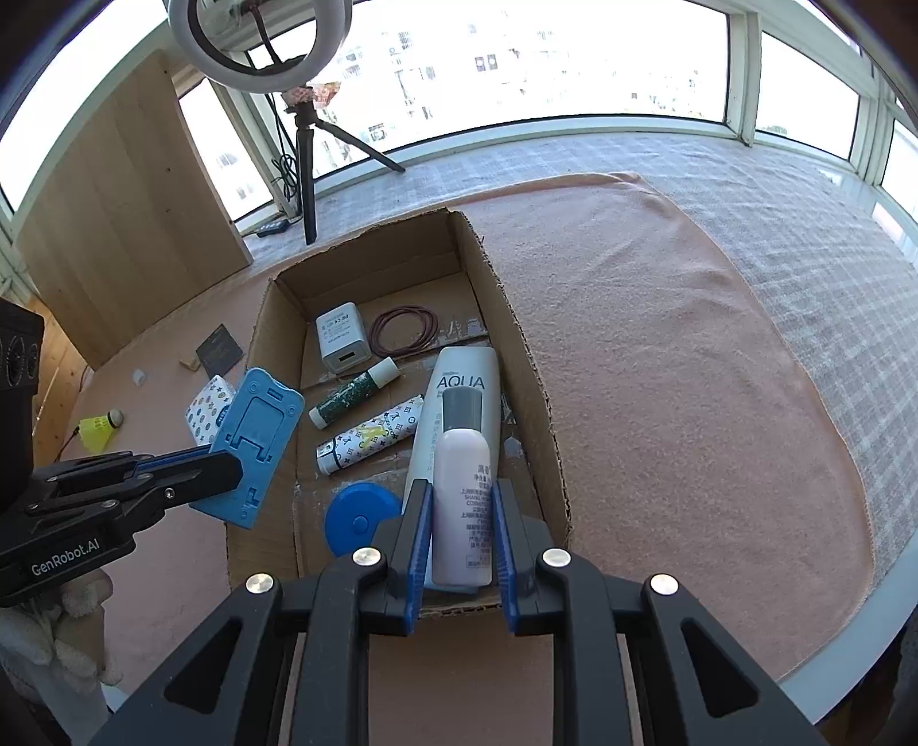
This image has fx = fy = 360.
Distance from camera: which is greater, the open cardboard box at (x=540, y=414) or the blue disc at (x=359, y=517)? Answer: blue disc
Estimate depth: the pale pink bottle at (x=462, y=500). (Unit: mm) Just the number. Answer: 112
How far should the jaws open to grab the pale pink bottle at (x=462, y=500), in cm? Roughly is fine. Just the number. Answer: 2
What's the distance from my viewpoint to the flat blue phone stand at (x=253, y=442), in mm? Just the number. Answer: 151
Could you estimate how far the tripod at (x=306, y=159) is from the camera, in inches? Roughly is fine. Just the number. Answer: 14
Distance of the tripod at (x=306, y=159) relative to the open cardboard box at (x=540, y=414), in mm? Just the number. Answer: 431
